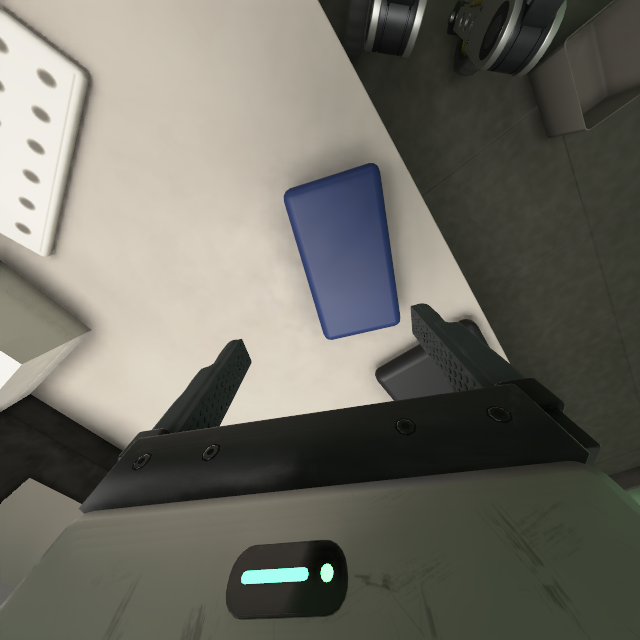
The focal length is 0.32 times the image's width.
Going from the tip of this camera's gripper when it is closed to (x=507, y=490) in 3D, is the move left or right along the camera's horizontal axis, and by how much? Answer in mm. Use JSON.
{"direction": "right", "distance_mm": 28}

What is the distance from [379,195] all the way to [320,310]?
0.14m

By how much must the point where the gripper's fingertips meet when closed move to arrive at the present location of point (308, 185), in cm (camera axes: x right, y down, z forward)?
(-1.5, -14.2, 7.2)

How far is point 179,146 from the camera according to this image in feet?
0.83

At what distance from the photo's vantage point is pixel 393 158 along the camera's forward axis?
0.829ft

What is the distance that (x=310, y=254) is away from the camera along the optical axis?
0.25 m

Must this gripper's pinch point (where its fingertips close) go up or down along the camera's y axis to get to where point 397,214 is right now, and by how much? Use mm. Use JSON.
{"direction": "up", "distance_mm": 138}

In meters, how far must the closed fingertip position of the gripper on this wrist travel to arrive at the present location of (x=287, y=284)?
0.18

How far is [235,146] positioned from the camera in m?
0.25

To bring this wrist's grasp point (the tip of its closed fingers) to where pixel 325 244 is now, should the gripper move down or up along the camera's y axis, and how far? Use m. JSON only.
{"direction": "up", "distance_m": 0.091}

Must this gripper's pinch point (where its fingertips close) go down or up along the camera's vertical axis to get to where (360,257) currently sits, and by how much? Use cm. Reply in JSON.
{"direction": "up", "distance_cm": 7.8}

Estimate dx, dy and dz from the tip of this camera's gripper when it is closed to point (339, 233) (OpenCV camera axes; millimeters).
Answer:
(17, -101, 87)

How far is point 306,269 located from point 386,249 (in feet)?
0.29

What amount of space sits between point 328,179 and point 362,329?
167 millimetres

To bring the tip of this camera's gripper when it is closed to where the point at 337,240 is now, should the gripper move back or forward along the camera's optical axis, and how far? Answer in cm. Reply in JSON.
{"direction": "forward", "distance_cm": 9.0}

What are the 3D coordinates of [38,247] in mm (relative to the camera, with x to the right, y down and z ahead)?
(-356, -92, 289)

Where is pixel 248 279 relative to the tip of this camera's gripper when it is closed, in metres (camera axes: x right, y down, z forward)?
(-0.101, -0.066, 0.160)

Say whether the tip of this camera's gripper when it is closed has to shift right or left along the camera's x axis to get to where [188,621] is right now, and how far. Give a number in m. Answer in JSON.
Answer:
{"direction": "left", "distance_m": 0.023}

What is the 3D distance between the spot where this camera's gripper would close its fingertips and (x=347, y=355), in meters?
0.22

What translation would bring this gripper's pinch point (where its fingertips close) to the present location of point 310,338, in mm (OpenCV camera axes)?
(-18, 18, 196)
